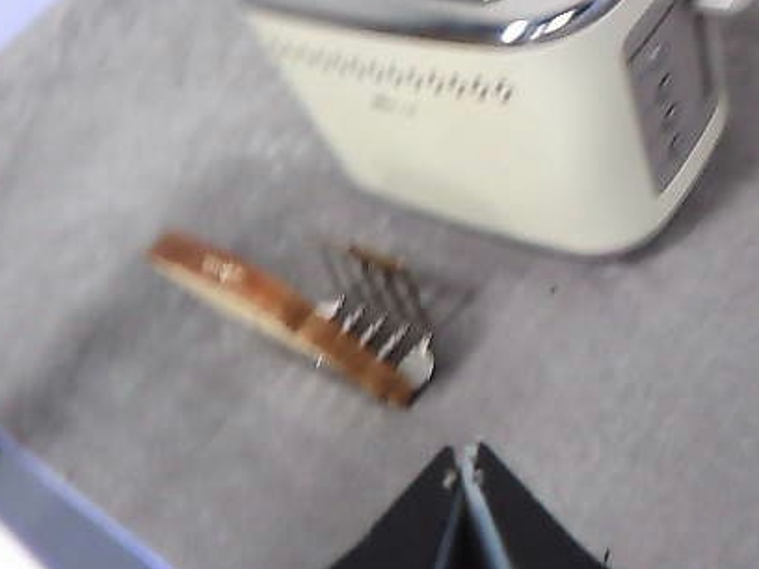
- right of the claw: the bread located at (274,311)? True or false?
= false
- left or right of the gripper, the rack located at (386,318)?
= left
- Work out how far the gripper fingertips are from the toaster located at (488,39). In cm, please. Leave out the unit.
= 28.9
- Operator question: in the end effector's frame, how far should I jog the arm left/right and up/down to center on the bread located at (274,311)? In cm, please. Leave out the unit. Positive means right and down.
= (-8.9, 7.2)
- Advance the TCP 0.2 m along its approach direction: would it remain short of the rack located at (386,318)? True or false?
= true
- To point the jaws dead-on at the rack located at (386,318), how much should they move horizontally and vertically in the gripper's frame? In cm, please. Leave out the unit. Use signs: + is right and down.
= (-5.0, 12.7)
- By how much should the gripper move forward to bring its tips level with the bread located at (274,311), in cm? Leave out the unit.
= 25.9
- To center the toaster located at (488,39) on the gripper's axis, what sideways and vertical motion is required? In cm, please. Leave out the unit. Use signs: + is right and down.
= (1.0, -4.8)
